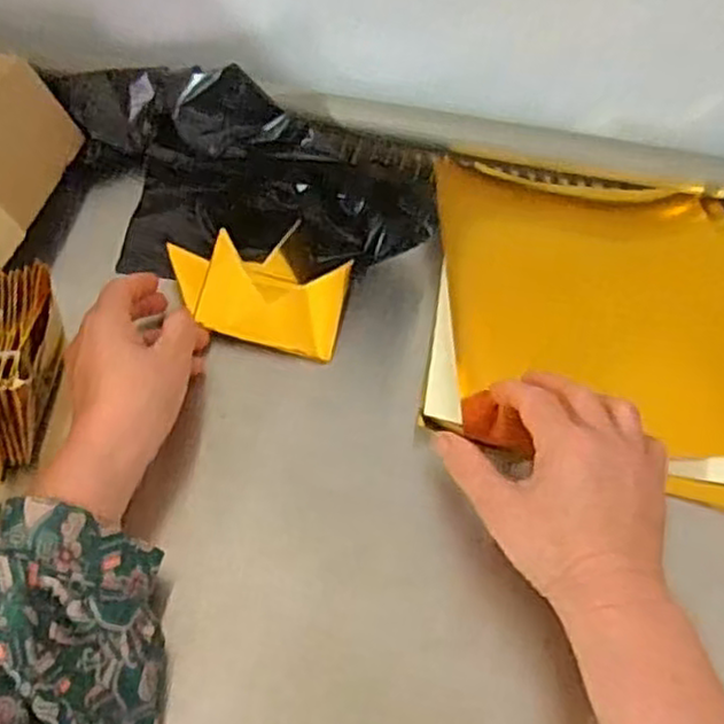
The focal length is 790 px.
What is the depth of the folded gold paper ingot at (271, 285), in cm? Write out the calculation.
Edges: (170, 266), (352, 266)
True span ~ 12.7 cm
Apparent span = 352 - 170 = 182 px
Depth = focal length * true span / apparent span = 790 * 12.7 / 182 = 55.1 cm
